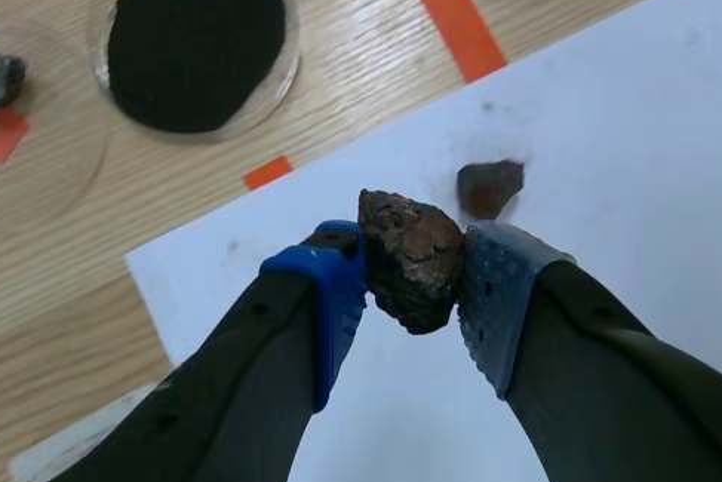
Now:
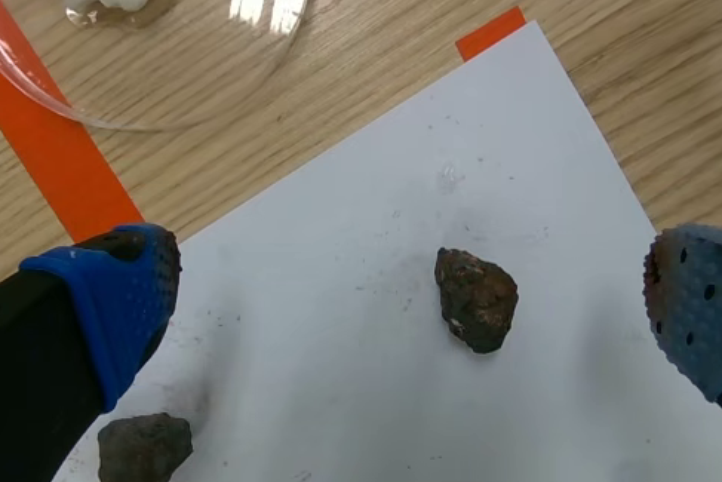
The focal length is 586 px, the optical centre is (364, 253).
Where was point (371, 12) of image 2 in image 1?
out of view
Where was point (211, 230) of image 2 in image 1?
[542, 53]
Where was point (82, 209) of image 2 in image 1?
[460, 34]
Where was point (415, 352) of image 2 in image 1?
[670, 142]
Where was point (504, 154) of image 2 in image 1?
out of view
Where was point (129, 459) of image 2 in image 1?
[496, 173]
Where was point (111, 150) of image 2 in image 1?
[482, 1]
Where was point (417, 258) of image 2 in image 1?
[672, 83]
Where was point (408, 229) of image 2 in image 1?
[666, 64]
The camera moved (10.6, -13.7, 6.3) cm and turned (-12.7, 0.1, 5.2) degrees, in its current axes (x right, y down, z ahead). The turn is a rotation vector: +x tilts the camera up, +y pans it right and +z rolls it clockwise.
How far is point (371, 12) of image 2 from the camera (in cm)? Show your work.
In image 1: out of view, so can't triangulate
Estimated depth: about 15.3 cm
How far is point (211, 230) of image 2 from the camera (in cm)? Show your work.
In image 1: (542, 53)
Lens distortion: small
Without the rotation = (542, 53) rotated by (12.7, -0.1, -5.2) degrees = (534, -124)
Shift in y = -124 - 230 = -354 px
Pixels from centre = -124 - 253 = -377 px
Depth = (focal length * move down - pixels from centre * move ahead) / shift = (586 * (-13.7) - (-377) * 6.3) / (-354) = (-8028.2 - (-2375.1)) / (-354) = -5653.1 / (-354) = 16.0 cm
